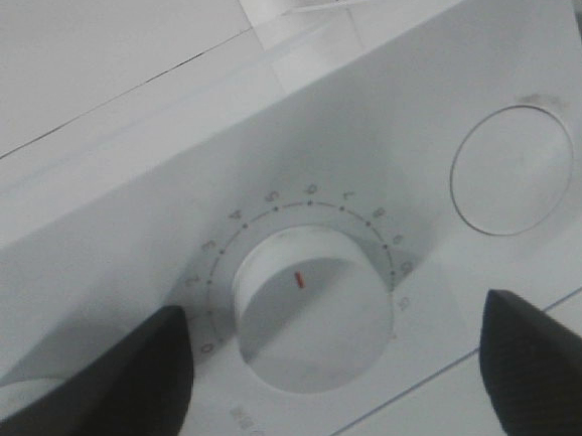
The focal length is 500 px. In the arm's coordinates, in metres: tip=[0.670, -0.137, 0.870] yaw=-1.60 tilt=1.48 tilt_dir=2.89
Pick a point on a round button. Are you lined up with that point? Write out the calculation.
Round button: pixel (514, 162)
Going straight down, the gripper lands at: (346, 326)
Error right in the picture ≈ -0.020 m (measured in the arm's xy plane; from this camera angle, the point appears right of the landing spot)
Error up in the picture ≈ -0.015 m (measured in the arm's xy plane; from this camera angle, the point appears above the landing spot)
Picture right, in the arm's axes = (cos(yaw), sin(yaw)) = (cos(-1.60), sin(-1.60)) = (-0.029, -1.000)
Picture up, in the arm's axes = (-sin(yaw), cos(yaw)) = (1.000, -0.029)
Move = error right · picture right + error up · picture up = -0.020 · (-0.029, -1.000) + (-0.015) · (1.000, -0.029) = (-0.014, 0.020) m
Goal = tip + move = (0.670, -0.137) + (-0.014, 0.020) = (0.656, -0.117) m
Distance to move = √((-0.014)² + 0.020²) = 0.024 m
Lined up (within 0.02 m)? 0.024 ≥ 0.02, so no
